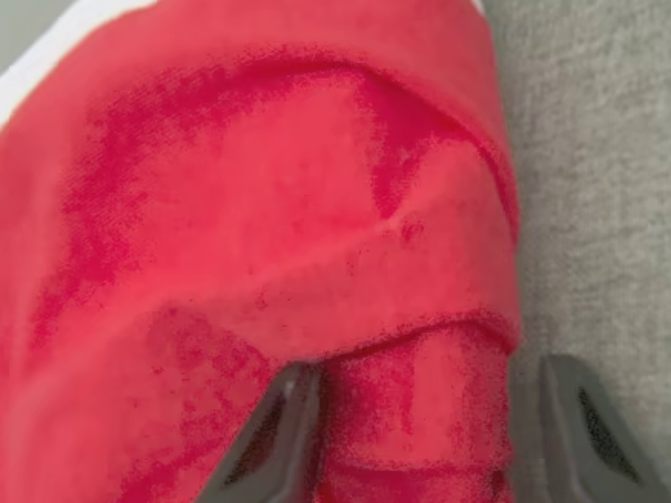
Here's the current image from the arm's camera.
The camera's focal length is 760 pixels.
Input: How far away from the viewer does the garment at pixel (157, 276) sit in centimetres? A rough figure will do. Write numbers in words.
Output: Twelve centimetres.
Input: How far away from the viewer does pixel (272, 226) sit in centimetres? A rough figure will do. Write numbers in words.
Output: Eleven centimetres.
Input: How far away from the viewer does pixel (475, 350) sit in centimetres? A rough figure will do. Write numbers in words.
Output: Nine centimetres.
Input: How far away from the viewer does pixel (452, 236) sit in centimetres? A rough figure will do. Write numbers in words.
Output: Nine centimetres.
Input: How far away from the viewer does pixel (352, 325) sit in centimetres? A rough figure will do. Write numbers in words.
Output: Ten centimetres.
Input: How far away from the viewer does pixel (525, 83) sit in centimetres? A rough figure will do. Write numbers in words.
Output: Twelve centimetres.
